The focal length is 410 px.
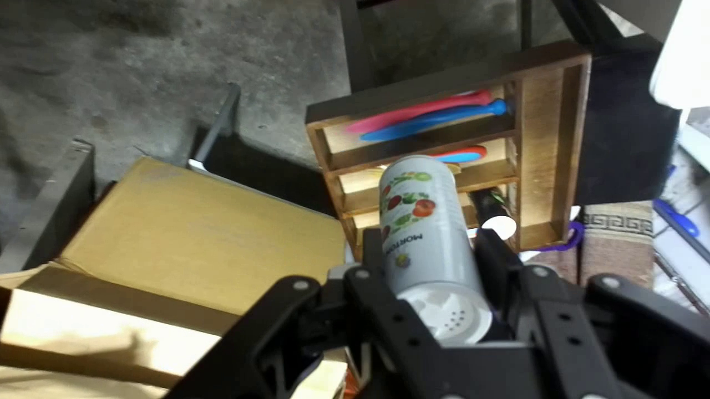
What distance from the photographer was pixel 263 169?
1.362 m

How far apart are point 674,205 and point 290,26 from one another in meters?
1.341

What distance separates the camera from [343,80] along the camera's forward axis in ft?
3.888

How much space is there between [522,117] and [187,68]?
0.980 metres

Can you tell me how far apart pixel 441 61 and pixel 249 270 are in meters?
0.807

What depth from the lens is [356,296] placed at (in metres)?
0.113

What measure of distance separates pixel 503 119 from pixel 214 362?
455mm

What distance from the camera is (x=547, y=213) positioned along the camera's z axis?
60.5 centimetres

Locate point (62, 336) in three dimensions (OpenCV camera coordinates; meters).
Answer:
(-0.378, 0.171, 0.520)

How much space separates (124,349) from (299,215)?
0.432m

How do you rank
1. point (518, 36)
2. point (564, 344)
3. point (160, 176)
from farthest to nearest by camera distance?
point (518, 36) > point (160, 176) > point (564, 344)

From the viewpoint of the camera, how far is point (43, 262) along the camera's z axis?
1.007 meters

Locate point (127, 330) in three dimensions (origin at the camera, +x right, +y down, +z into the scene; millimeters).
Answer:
(-302, 168, 531)

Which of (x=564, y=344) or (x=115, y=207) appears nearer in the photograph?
(x=564, y=344)

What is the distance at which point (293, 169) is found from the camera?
4.500ft

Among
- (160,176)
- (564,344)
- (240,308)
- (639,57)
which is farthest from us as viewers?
(160,176)

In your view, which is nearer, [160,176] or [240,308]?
[240,308]

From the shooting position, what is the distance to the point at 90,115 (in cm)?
121.5

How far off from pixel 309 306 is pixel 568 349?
6.3 cm

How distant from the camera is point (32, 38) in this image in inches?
42.14

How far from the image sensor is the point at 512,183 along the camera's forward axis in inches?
21.11

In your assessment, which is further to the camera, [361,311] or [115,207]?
[115,207]

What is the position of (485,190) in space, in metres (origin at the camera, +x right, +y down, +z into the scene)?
(0.164, -0.014, 0.528)
